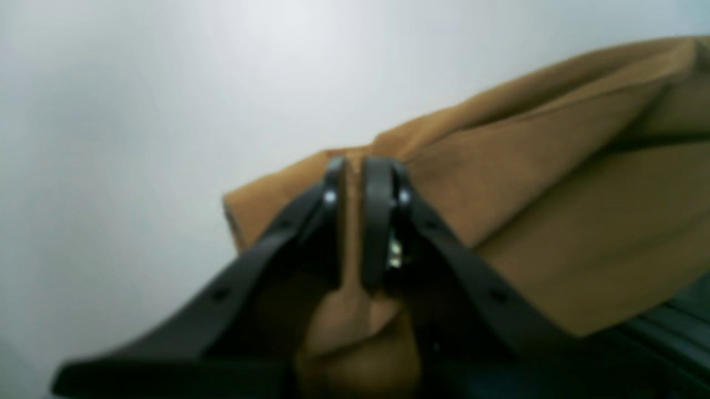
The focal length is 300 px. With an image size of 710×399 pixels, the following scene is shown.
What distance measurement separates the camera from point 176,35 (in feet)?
0.408

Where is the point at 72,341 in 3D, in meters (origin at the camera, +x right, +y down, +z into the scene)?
(-0.139, 0.067, 0.142)

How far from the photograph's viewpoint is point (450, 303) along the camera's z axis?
7.0cm

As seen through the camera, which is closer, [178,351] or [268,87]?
[178,351]

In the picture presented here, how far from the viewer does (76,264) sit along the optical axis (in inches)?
5.33

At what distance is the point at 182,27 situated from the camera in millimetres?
124

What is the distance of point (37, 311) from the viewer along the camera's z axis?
13.8 centimetres

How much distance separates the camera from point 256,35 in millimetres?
128

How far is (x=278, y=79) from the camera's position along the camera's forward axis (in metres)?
0.131

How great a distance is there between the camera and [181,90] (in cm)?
12.8

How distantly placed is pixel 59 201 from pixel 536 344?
0.597 ft

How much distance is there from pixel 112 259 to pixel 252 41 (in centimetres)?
11.7

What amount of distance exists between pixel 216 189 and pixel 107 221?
1.99 inches

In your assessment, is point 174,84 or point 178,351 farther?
point 174,84

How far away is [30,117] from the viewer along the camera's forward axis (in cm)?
12.3

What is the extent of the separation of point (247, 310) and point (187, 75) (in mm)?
112

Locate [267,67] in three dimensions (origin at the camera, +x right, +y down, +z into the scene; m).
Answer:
(-0.040, -0.058, 0.130)

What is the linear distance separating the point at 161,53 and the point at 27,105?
60 mm

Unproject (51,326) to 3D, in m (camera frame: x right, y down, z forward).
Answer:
(-0.147, 0.059, 0.140)

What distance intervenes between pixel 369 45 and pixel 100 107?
117mm
